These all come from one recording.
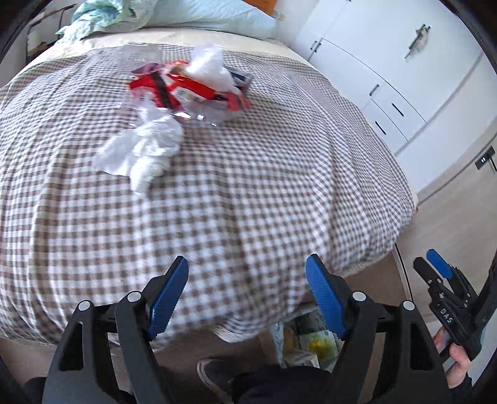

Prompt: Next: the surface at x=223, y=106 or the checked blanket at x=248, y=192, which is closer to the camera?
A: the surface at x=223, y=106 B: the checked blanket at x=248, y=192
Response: B: the checked blanket at x=248, y=192

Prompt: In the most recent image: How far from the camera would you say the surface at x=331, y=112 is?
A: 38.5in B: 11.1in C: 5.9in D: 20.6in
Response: D: 20.6in

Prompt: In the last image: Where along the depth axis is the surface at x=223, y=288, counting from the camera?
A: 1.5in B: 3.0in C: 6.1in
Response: C: 6.1in

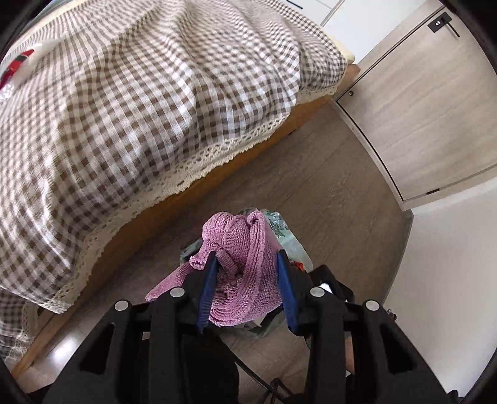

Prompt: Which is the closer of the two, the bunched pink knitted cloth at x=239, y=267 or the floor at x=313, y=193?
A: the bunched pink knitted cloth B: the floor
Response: A: the bunched pink knitted cloth

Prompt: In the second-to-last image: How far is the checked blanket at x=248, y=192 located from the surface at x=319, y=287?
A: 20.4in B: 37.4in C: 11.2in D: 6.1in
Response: D: 6.1in

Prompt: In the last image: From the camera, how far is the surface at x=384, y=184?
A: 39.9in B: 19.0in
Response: A: 39.9in

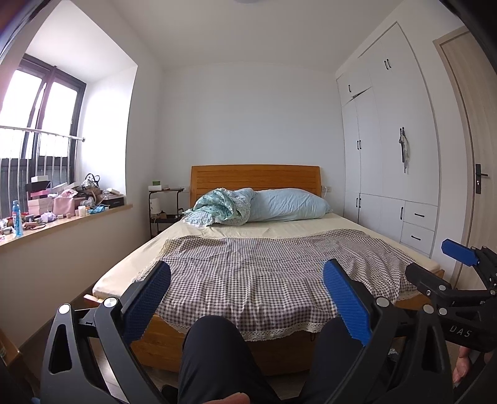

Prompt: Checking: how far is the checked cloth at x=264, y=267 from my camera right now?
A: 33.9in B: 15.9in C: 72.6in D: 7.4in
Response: A: 33.9in

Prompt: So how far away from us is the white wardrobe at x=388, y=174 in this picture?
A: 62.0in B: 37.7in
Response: A: 62.0in

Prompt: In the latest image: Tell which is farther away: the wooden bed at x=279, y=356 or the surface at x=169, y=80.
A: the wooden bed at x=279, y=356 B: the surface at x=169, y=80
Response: B: the surface at x=169, y=80

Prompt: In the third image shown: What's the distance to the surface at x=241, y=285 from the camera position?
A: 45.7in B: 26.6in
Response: B: 26.6in

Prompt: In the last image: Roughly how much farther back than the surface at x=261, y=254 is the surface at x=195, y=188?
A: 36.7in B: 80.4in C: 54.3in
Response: C: 54.3in

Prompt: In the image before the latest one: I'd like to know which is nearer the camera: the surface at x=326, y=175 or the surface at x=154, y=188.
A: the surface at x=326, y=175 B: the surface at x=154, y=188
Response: B: the surface at x=154, y=188

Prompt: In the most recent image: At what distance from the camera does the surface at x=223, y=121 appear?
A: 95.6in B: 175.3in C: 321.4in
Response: A: 95.6in

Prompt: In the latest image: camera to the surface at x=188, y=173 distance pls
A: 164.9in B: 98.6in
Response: B: 98.6in

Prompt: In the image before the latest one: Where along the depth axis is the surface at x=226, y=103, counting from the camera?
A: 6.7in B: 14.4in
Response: A: 6.7in

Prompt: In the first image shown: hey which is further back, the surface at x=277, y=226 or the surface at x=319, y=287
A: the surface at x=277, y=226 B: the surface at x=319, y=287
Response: A: the surface at x=277, y=226

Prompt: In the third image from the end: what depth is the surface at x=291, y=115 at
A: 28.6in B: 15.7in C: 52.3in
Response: B: 15.7in

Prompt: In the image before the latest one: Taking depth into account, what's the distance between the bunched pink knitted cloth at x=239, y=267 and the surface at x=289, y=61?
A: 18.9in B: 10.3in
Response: B: 10.3in

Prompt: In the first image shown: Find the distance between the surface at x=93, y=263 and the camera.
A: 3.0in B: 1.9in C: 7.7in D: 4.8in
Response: D: 4.8in

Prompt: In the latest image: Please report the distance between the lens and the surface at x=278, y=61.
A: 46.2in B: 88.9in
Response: B: 88.9in

